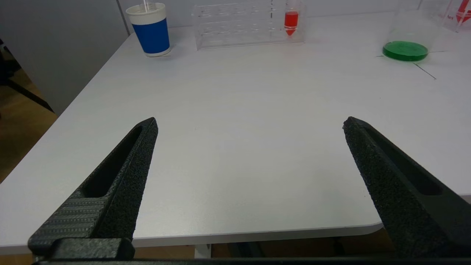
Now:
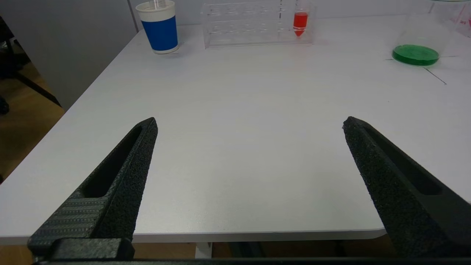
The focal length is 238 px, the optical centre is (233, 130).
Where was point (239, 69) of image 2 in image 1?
[232, 70]
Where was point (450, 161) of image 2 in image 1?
[441, 155]
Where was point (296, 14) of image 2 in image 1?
[286, 13]
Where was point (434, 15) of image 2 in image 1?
[422, 11]
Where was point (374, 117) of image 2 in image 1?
[366, 114]
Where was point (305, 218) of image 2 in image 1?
[300, 216]
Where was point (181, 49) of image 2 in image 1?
[174, 51]
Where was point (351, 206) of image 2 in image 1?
[346, 202]
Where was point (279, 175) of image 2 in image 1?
[273, 175]
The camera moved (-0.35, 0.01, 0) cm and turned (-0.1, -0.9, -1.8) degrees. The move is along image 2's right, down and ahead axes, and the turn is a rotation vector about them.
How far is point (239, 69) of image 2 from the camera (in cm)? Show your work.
Match in image 1: (232, 70)
Lens distortion: small
Corrected for the turn = (232, 70) rotated by (0.1, 0.9, 1.8) degrees = (238, 70)
Shift in x = 238 - 239 = -1 px, too small to triangulate
Depth by eye ≈ 44.9 cm
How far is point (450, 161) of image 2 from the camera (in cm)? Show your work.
Match in image 1: (441, 155)
Lens distortion: small
Corrected for the turn = (441, 155) rotated by (0.1, 0.9, 1.8) degrees = (447, 162)
Shift in x = 447 - 450 = -3 px, too small to triangulate
Depth by eye ≈ 26.1 cm
